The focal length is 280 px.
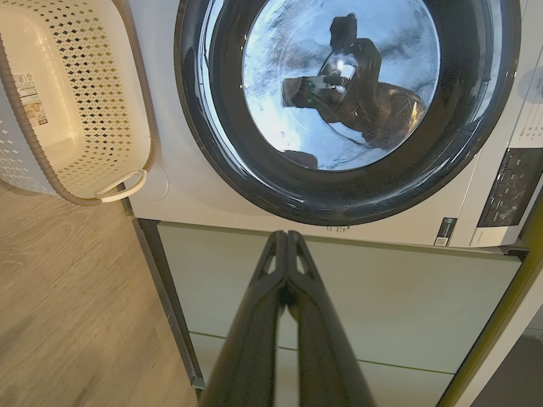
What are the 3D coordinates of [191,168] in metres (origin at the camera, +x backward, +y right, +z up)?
(-0.554, -0.155, 0.067)

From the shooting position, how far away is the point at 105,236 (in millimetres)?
615

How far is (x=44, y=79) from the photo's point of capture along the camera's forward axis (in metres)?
0.457

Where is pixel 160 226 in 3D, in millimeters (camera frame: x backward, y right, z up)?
(-655, -253, -54)

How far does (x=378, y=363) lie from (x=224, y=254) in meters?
0.498

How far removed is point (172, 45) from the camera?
1.471 feet

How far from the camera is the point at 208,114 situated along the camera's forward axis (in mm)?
452

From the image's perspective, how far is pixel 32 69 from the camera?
0.435m

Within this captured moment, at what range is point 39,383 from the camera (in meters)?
0.488

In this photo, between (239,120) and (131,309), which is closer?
(239,120)

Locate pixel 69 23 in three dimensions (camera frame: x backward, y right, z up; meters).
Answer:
(-0.433, -0.318, 0.283)

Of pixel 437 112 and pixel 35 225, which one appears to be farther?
pixel 35 225

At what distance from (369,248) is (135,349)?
654 millimetres

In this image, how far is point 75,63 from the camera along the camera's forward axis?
1.552ft

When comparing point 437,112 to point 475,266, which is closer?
point 437,112

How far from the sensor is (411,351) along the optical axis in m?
0.668

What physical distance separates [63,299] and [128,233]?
19.4 cm

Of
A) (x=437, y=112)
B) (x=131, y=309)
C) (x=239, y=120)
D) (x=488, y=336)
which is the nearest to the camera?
(x=437, y=112)

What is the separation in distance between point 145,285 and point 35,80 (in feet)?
1.749

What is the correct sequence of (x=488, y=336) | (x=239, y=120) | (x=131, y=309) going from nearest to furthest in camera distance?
(x=239, y=120), (x=488, y=336), (x=131, y=309)

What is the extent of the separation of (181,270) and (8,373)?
352mm

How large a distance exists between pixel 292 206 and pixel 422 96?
268 mm

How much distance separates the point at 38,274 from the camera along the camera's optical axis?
1.567 ft
